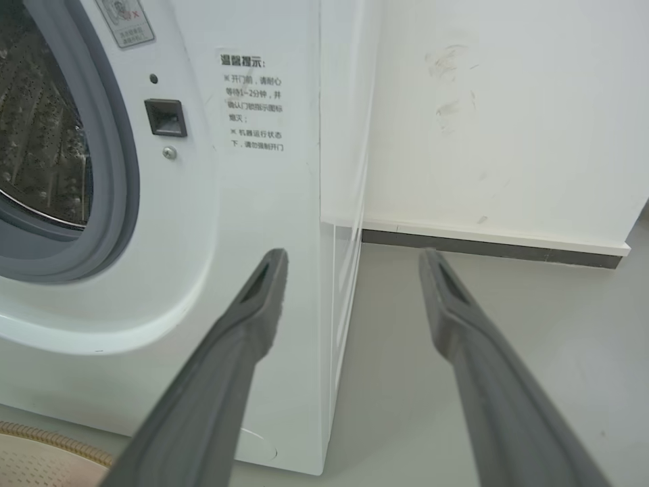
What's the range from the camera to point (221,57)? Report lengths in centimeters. 16.6cm
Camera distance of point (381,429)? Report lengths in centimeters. 51.9cm
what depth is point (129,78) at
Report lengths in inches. 8.0in
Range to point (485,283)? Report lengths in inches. 31.1in
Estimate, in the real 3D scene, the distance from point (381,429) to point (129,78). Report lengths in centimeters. 54.7cm
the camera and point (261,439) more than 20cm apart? yes
